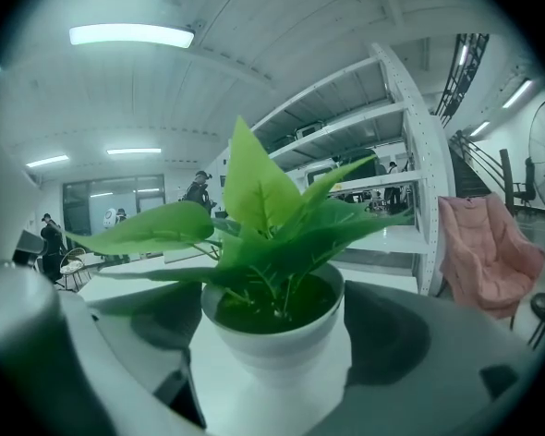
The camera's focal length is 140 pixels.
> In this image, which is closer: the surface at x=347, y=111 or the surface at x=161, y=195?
the surface at x=347, y=111
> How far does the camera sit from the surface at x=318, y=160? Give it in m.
1.52 metres
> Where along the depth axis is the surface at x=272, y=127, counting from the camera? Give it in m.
1.39 metres
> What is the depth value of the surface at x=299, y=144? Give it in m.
1.02 metres
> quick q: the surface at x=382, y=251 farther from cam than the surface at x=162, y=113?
no
